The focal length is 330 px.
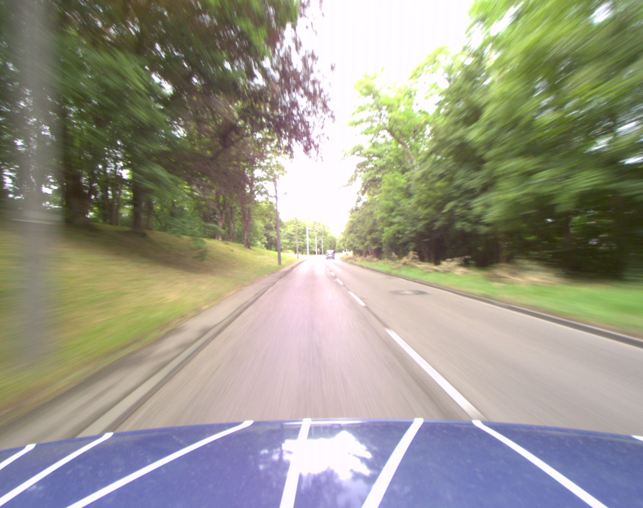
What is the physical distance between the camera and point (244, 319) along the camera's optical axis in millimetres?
8344

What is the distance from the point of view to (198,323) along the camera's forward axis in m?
7.55

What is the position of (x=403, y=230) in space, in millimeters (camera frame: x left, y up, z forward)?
(-6717, 1957, 27605)

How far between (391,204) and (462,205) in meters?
10.7

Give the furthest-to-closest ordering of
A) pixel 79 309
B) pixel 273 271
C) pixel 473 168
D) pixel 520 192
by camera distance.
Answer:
pixel 273 271 > pixel 473 168 > pixel 520 192 > pixel 79 309

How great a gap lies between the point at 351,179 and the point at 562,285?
1174 inches

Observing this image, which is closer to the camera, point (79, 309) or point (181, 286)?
point (79, 309)

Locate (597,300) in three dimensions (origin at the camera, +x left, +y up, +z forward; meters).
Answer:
(-5.76, -0.97, 7.20)

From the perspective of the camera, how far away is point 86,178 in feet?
36.9

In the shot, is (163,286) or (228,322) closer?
(228,322)

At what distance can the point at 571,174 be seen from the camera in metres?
8.99

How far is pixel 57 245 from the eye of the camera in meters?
10.7

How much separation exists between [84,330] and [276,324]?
12.3 ft

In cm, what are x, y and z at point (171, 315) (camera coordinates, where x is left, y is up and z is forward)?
(362, -148, 777)

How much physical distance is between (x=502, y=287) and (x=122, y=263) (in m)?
12.8

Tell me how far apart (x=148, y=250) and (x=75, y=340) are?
11882mm

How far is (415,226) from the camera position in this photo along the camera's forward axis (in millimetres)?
22563

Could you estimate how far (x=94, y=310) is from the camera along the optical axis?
22.6 feet

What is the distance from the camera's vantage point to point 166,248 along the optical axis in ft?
62.2

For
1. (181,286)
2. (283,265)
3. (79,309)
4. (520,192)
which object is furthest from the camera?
(283,265)

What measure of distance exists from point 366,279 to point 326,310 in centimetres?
958

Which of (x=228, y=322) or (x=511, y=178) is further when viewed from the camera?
(x=511, y=178)

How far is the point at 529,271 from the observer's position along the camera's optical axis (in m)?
10.2
